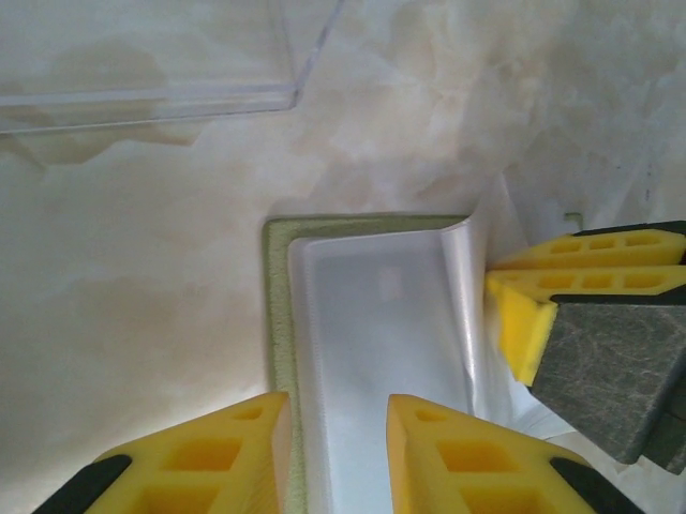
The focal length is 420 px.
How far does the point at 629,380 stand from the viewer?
11.7 centimetres

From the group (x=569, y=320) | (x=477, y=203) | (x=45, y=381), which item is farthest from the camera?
(x=477, y=203)

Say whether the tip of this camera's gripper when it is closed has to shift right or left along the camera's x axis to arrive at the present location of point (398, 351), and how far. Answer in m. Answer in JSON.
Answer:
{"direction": "right", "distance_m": 0.021}

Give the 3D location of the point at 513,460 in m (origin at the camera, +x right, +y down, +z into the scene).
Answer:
(0.027, 0.031, 0.064)

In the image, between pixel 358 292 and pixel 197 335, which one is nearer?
pixel 197 335

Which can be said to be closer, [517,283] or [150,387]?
[150,387]

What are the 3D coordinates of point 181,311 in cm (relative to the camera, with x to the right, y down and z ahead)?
(-4.2, 1.4, 11.5)

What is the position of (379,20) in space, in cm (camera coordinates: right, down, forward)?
(1.5, -8.1, 14.2)

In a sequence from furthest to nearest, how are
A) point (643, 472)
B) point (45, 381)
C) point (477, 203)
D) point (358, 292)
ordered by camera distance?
point (643, 472) > point (477, 203) > point (358, 292) > point (45, 381)

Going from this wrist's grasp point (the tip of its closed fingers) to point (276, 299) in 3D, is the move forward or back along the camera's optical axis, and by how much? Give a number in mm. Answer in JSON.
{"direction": "forward", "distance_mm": 35}

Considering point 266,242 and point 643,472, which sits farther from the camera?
point 643,472

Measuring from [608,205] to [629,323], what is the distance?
5.09 inches

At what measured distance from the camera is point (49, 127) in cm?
9.8

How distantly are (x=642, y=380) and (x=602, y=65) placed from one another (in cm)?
16.6

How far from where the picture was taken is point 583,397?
0.415 feet

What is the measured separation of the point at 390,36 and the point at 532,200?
0.09 meters

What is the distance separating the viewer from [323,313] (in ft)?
0.45

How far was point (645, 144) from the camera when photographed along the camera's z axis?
23.1 cm

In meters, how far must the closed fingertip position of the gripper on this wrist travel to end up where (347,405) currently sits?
0.05

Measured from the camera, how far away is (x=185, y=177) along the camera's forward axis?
0.11 metres

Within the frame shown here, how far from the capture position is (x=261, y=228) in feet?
0.41

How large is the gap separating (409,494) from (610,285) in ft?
0.32

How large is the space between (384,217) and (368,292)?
2.7 centimetres

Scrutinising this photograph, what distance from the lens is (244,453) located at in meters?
0.07

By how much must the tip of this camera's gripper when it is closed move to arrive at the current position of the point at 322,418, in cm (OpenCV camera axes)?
(-0.5, 1.7, 4.2)

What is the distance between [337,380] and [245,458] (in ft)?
0.25

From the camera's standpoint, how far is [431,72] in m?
0.15
